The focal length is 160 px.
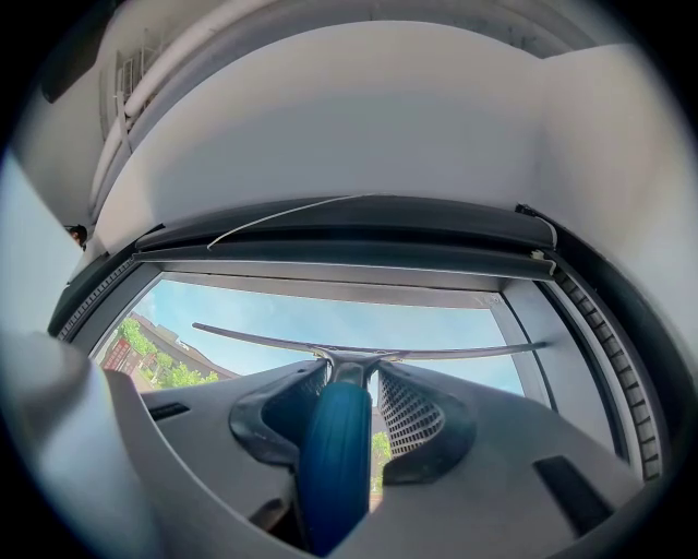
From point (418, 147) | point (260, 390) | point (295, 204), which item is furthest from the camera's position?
point (295, 204)

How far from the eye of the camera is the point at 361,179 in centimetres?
24.4

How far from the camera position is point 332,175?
0.803 ft

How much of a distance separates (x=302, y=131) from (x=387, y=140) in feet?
0.44

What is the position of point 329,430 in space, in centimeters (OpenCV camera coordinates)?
(-1.1, 7.7, 6.5)

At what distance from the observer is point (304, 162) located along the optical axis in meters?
0.23

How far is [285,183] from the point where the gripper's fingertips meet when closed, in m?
0.29

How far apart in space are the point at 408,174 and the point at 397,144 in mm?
48

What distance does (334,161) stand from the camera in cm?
23.0

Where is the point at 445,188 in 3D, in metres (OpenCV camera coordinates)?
(0.151, -0.146, 0.227)

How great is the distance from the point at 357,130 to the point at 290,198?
162 mm

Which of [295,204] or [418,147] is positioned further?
[295,204]

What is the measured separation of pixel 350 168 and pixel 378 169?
45mm

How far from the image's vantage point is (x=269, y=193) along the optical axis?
27.5 centimetres

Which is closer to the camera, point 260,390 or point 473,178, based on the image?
point 260,390

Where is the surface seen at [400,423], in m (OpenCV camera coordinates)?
(0.028, 0.084, 0.075)

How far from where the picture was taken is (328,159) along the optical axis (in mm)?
230

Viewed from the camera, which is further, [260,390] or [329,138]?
[329,138]

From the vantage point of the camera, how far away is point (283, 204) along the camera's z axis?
287 mm

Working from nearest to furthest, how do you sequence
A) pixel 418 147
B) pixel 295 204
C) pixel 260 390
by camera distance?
1. pixel 260 390
2. pixel 418 147
3. pixel 295 204

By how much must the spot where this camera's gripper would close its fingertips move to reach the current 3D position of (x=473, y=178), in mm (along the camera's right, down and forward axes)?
(203, -214, 99)

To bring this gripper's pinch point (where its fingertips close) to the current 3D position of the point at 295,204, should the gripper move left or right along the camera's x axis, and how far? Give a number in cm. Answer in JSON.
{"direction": "left", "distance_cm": 10.0}

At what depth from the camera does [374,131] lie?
0.637 feet

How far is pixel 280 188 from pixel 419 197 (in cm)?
24.5

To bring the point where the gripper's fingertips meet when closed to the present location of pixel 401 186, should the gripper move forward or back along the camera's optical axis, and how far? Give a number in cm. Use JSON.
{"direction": "forward", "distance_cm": 13.3}

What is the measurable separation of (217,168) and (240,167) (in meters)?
0.07

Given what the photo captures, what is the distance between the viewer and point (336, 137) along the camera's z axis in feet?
0.68
